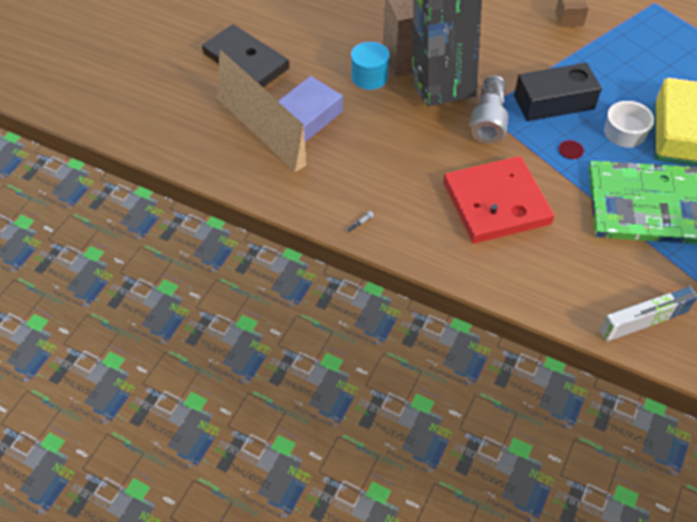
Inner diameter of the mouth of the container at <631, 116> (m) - 0.034 m
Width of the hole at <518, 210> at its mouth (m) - 0.013 m
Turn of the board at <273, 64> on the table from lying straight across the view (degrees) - 42°
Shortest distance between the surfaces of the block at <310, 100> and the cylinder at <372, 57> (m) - 0.033 m
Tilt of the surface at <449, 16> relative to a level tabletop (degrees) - 77°
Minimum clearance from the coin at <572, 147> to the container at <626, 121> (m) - 0.025 m
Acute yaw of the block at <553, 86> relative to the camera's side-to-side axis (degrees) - 13°
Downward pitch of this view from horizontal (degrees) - 55°
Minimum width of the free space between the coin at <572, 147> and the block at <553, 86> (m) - 0.030 m
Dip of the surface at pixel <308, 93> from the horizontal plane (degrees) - 0°
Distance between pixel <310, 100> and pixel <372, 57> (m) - 0.073 m
